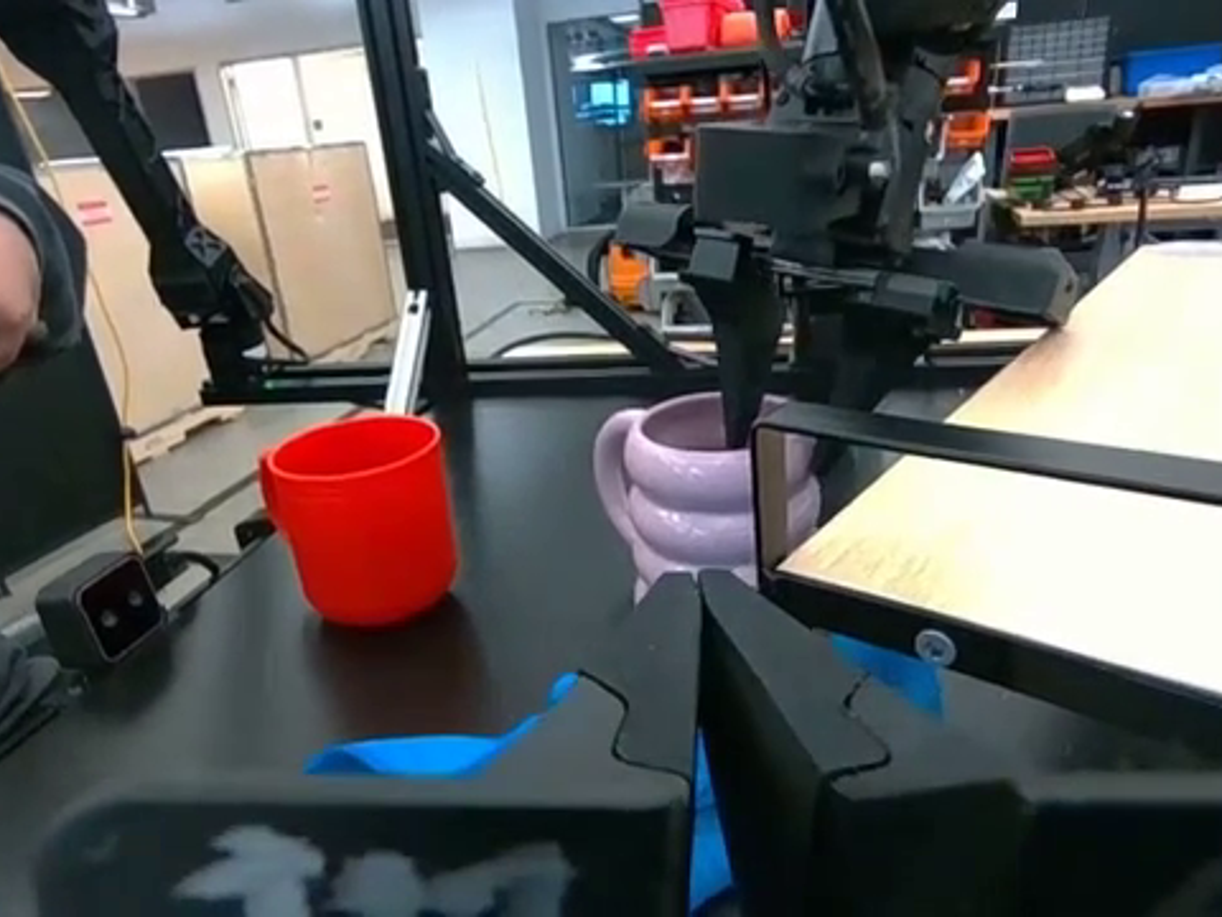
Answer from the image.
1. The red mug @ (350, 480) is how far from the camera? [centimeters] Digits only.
38.8
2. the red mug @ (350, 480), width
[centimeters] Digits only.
8.2
